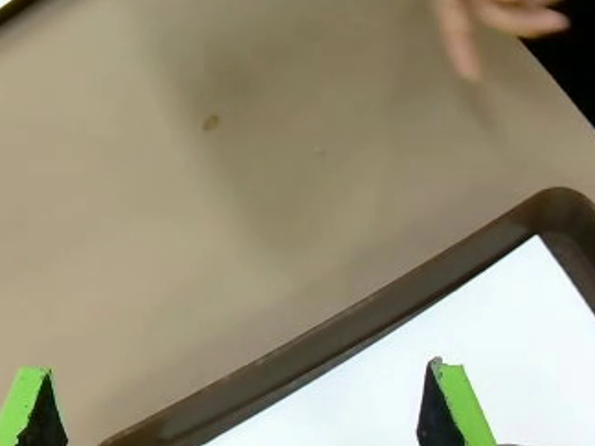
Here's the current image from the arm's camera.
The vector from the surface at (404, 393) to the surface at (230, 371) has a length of 0.122 metres.
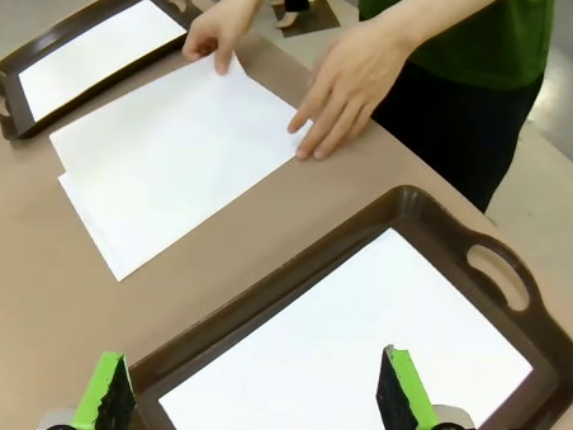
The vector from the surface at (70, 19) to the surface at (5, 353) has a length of 0.668 metres.
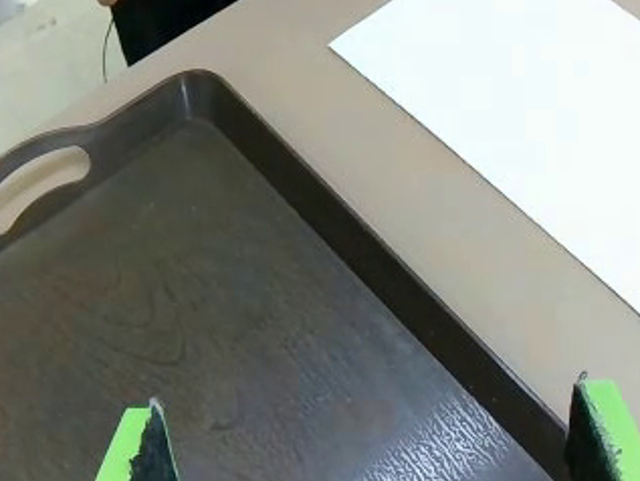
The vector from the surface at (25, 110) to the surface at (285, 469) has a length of 1.359 metres.
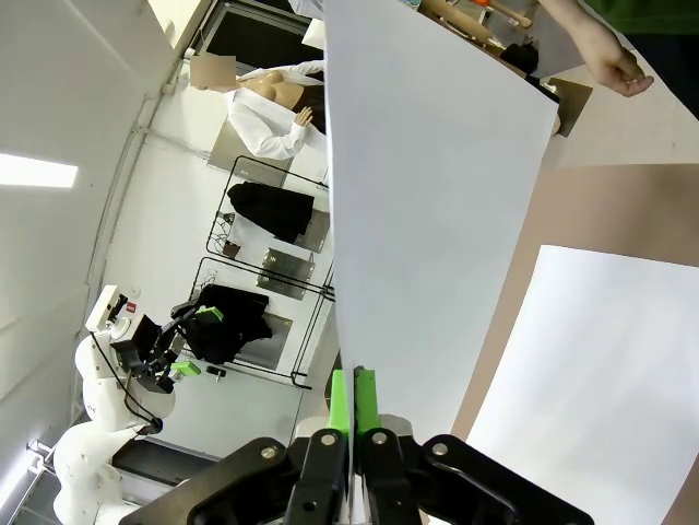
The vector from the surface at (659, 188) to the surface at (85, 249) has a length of 4.260 metres.
